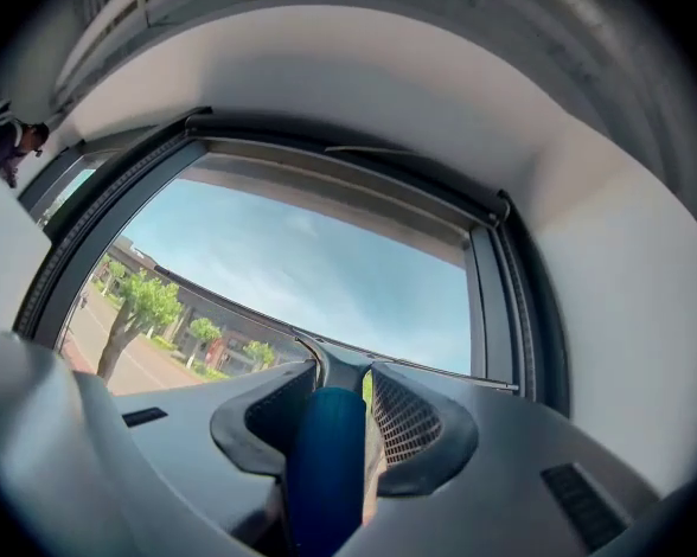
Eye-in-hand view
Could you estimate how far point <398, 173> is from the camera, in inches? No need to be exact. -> about 11 in
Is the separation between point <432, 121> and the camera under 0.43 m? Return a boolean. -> true
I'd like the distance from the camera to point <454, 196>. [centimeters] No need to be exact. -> about 29 cm
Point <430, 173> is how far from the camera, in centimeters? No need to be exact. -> about 29 cm
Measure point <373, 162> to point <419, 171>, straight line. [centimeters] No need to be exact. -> about 9 cm
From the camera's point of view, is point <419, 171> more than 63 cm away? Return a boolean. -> false
